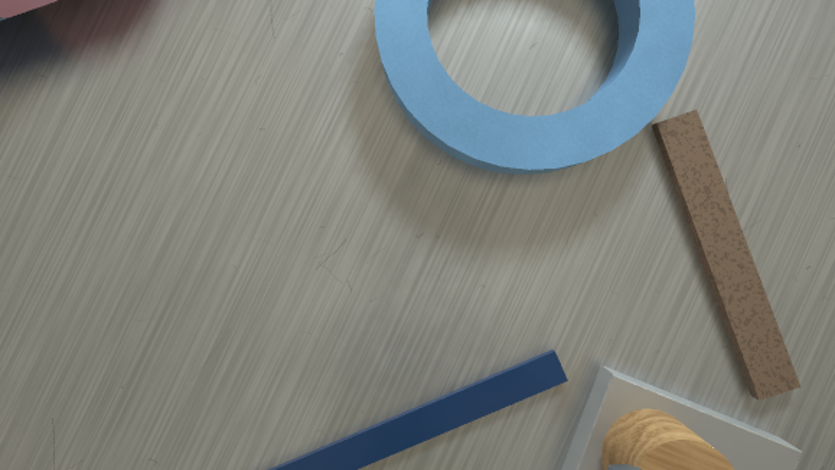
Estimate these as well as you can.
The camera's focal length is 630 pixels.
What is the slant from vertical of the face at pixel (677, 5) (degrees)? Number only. 90
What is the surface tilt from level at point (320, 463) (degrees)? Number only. 0
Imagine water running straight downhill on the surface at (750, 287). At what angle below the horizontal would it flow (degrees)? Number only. 0
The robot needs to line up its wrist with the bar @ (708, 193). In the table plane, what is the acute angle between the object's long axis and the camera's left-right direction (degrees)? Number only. 72
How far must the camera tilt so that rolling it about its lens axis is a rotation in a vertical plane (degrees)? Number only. 89
